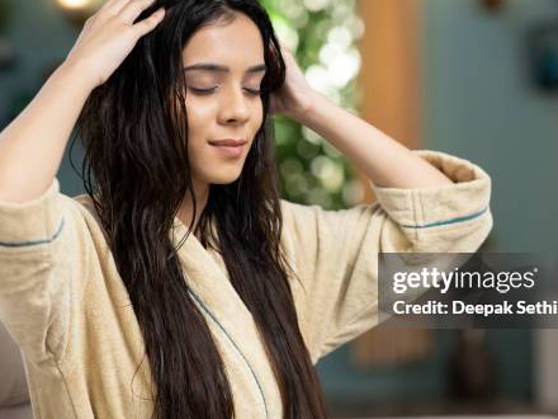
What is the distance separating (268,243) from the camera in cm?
156

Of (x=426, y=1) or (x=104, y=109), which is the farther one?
(x=426, y=1)

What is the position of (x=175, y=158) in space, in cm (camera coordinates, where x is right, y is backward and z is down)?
(-12, -136, -6)

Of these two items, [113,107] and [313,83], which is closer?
[113,107]

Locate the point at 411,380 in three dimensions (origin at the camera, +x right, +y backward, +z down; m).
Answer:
(0.67, -5.64, 0.86)

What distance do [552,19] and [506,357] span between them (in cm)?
169

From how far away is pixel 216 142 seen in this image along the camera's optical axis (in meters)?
1.39

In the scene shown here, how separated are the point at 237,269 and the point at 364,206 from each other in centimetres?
29

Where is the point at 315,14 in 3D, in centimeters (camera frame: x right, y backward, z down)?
(18, -559, -97)

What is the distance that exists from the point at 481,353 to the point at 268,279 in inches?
158

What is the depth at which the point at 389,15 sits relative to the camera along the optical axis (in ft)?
18.0

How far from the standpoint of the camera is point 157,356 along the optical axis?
4.43 feet

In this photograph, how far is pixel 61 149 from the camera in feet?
3.84

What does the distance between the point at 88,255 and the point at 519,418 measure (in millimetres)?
895

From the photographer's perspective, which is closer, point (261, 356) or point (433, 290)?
point (261, 356)

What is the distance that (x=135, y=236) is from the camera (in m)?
1.36

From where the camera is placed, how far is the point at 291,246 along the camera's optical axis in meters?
1.61

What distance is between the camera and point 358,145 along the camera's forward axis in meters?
1.59

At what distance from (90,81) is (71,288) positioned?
24 centimetres

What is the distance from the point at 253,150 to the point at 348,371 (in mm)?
4227

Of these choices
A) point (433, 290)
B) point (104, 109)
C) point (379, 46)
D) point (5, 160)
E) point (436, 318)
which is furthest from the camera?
point (379, 46)

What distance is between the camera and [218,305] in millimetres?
1450

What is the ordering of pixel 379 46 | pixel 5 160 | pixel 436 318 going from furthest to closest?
pixel 379 46 → pixel 436 318 → pixel 5 160
